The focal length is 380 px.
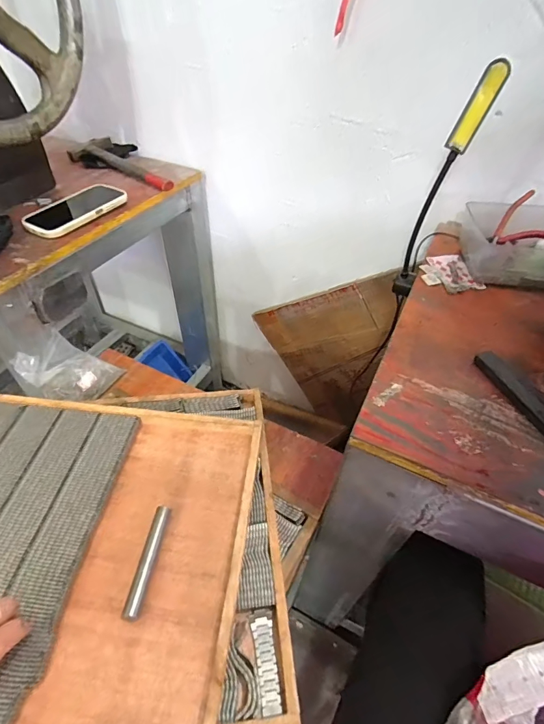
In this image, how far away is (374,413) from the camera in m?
0.379

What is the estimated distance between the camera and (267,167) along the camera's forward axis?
2.557 feet

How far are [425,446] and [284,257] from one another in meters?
0.632

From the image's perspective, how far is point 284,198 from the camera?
805 mm

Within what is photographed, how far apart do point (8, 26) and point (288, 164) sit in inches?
18.40

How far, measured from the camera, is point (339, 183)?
0.729 m

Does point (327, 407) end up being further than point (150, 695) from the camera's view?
Yes

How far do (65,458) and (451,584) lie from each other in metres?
0.517

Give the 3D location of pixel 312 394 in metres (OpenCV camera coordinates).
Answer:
(0.120, 0.098, 1.144)

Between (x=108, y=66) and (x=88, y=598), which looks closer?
(x=88, y=598)

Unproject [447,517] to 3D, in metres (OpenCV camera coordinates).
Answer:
(0.170, 0.151, 0.371)

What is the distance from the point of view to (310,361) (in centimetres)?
106.1

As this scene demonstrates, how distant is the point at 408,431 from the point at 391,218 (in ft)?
1.619

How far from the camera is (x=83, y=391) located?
63.2cm

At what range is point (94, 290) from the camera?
1343mm

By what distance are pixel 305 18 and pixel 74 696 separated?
0.895 meters

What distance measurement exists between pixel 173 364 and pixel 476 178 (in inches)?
37.90

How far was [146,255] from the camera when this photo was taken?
3.468 ft

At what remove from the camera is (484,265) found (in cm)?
54.2

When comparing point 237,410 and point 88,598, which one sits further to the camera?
point 237,410

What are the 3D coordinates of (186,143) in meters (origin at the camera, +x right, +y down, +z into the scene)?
(-0.186, -0.475, 0.829)

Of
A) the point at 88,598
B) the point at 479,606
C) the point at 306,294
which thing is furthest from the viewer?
the point at 306,294

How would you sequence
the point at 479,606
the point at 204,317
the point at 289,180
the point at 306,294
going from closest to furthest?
1. the point at 479,606
2. the point at 289,180
3. the point at 306,294
4. the point at 204,317
